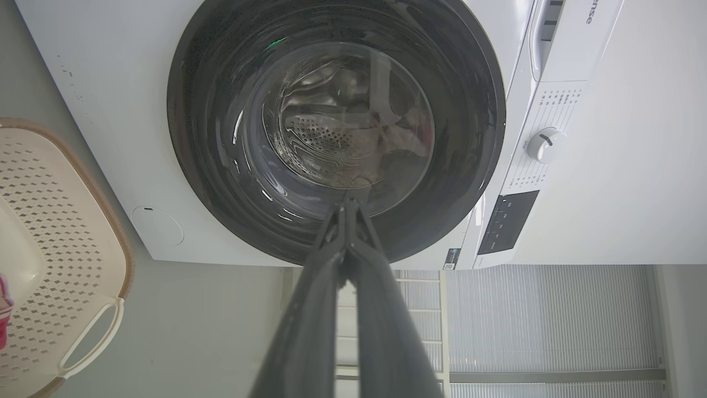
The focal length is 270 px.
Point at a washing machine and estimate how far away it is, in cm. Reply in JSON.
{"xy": [261, 108], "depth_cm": 45.1}
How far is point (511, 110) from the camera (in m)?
0.407
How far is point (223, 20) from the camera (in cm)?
32.2
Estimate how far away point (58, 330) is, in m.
0.352
